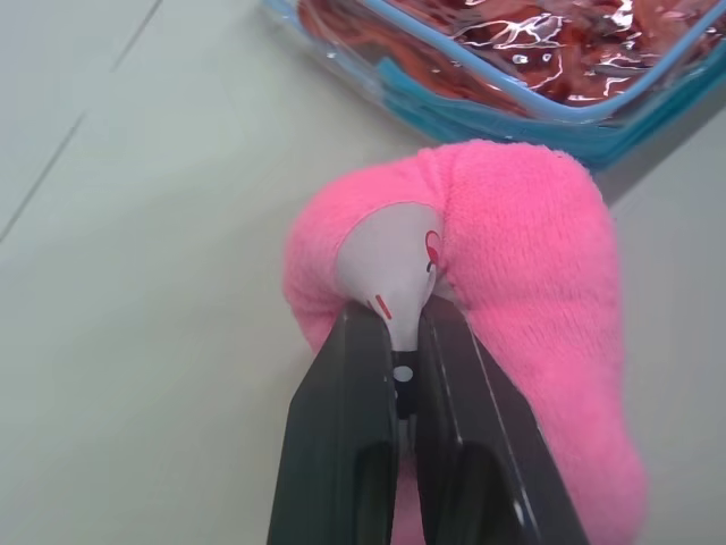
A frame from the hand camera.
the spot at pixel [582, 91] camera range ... 14.2 cm
